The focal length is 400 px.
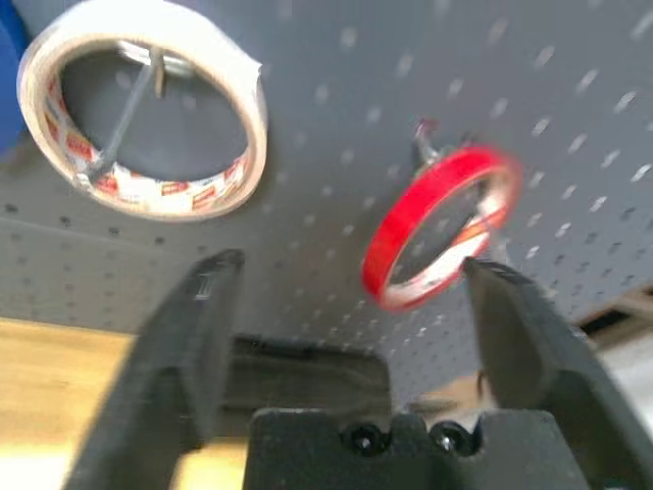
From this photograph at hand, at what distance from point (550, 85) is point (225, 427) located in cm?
29.5

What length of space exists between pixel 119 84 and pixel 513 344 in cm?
16.5

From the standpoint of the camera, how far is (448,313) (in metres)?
0.32

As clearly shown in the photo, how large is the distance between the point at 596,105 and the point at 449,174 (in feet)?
0.24

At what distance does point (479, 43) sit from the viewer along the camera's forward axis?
15.9 cm

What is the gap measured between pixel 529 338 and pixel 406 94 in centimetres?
12.2

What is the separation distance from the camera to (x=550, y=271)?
283 mm

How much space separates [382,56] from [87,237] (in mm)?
191

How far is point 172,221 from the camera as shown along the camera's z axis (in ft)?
0.69

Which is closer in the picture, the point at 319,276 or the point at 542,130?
the point at 542,130

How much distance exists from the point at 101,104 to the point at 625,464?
0.20 metres

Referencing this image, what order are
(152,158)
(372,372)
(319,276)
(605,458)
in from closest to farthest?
(605,458)
(152,158)
(319,276)
(372,372)

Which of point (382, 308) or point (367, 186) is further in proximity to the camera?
point (382, 308)

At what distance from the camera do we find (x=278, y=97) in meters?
0.17

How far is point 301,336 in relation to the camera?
1.119 ft

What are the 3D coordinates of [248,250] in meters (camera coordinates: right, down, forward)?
(-0.044, 0.003, 0.250)

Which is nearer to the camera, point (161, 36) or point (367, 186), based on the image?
point (161, 36)

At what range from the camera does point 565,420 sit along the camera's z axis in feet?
0.26

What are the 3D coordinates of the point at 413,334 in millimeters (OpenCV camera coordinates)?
(80, 75, 345)

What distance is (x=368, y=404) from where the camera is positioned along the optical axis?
35.7cm

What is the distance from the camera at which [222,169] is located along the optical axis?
19.7 centimetres

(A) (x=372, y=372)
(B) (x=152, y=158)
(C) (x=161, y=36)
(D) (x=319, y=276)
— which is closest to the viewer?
(C) (x=161, y=36)

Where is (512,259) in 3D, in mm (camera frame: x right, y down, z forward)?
(129, 9, 269)
